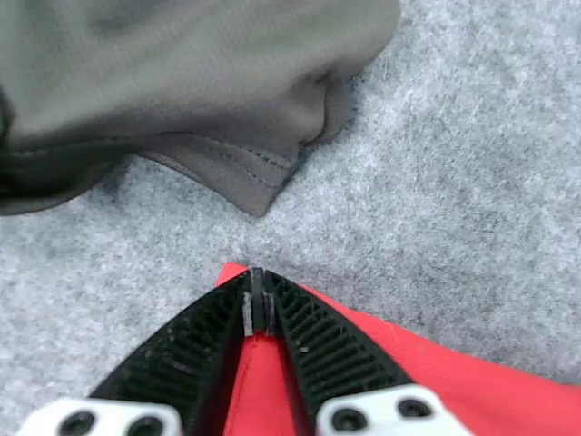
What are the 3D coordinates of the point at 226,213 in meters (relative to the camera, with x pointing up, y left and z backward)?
(0.000, 0.018, -0.135)

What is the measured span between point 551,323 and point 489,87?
0.086 metres

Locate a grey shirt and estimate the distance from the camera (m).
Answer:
(164, 82), 0.091 m

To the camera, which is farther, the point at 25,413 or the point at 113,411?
the point at 25,413

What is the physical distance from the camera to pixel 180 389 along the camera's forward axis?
8.2 cm

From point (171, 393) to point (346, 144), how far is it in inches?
3.65

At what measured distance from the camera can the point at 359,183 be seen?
0.139m

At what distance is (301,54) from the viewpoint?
95mm

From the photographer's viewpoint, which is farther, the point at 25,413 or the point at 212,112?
the point at 25,413

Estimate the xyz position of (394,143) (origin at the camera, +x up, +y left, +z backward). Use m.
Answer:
(0.023, -0.039, -0.140)

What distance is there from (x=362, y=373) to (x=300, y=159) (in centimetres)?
7.3

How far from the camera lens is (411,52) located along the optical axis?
13.9cm

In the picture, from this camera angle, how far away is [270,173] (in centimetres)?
12.4

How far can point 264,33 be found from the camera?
0.312ft

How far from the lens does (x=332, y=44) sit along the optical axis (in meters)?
0.097

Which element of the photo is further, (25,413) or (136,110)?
(25,413)

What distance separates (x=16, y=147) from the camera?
0.093 meters

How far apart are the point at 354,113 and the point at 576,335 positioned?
0.114 m
